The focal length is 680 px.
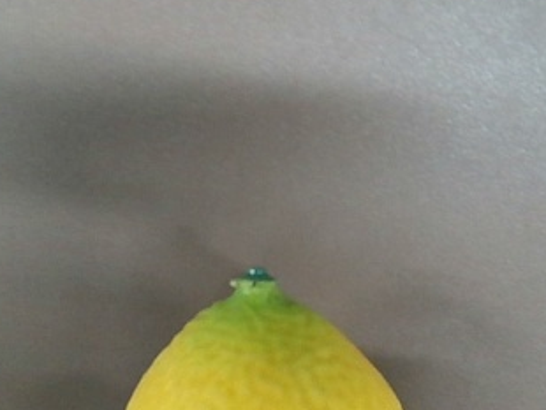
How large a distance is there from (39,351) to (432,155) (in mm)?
119

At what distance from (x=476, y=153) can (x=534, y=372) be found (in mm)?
62

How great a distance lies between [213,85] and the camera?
0.176 metres

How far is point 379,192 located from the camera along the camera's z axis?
0.577 feet

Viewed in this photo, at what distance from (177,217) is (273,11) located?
59 mm

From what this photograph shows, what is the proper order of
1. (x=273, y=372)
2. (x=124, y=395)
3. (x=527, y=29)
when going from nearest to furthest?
(x=273, y=372), (x=527, y=29), (x=124, y=395)

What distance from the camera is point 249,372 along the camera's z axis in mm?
113

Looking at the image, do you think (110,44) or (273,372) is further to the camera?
(110,44)

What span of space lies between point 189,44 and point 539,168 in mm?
95

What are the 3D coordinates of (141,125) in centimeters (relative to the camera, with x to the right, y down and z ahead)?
(-3.4, -2.1, 17.9)

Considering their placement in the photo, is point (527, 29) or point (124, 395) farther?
point (124, 395)

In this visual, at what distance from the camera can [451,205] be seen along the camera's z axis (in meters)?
0.175

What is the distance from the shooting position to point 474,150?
0.172m

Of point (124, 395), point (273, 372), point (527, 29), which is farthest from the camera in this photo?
point (124, 395)

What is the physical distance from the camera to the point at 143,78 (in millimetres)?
177

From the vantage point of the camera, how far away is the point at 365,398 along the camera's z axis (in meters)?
0.116

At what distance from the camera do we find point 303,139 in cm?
17.6

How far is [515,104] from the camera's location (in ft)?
0.555

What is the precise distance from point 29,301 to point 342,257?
0.282 feet

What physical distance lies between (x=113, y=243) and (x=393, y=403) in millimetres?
92

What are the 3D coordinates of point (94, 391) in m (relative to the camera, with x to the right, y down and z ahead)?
(-0.049, 0.052, 0.192)

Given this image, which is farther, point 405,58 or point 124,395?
point 124,395

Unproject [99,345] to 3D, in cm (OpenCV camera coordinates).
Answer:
(-4.7, 3.8, 18.9)
